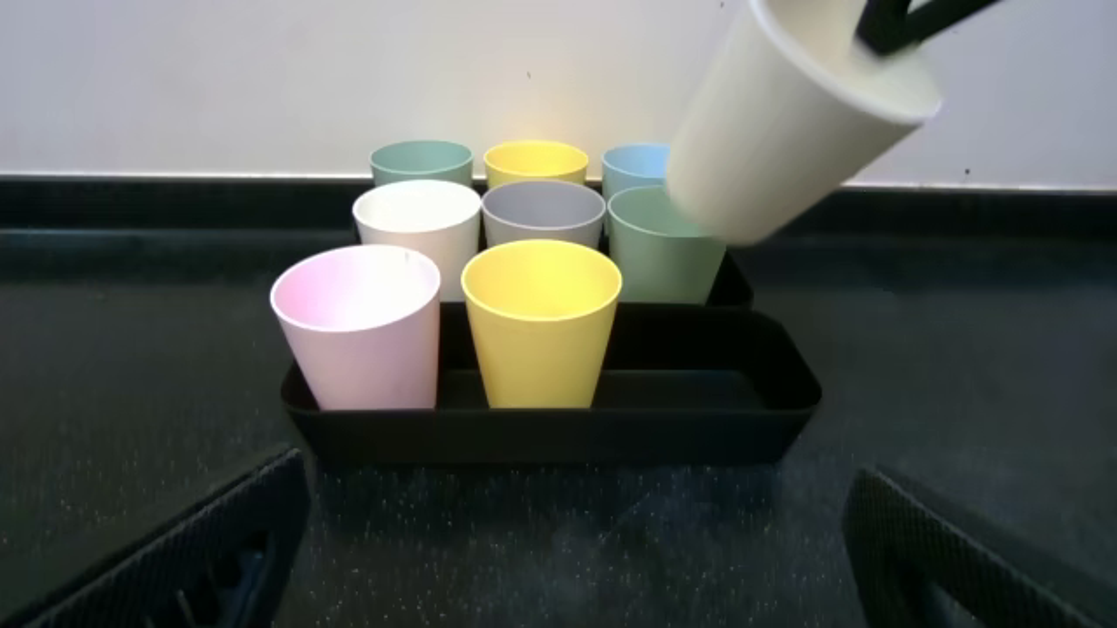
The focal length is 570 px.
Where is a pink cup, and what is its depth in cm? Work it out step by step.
Location: (355, 297)
Opposite edges: (356, 246), (356, 409)
Size in pixels = 409 - 246 = 163 px
True size ≈ 8.3 cm
Distance from the camera = focal length × true size / size in pixels = 570 × 8.3 / 163 = 29.0 cm
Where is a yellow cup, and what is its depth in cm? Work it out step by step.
Location: (541, 285)
Opposite edges: (541, 239), (541, 407)
Size in pixels = 407 - 239 = 168 px
True size ≈ 8.9 cm
Distance from the camera = focal length × true size / size in pixels = 570 × 8.9 / 168 = 30.2 cm
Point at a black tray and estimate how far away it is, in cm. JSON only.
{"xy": [726, 421], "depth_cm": 27.7}
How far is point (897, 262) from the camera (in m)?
0.50
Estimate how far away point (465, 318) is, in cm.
34.1
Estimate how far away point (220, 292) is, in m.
0.44
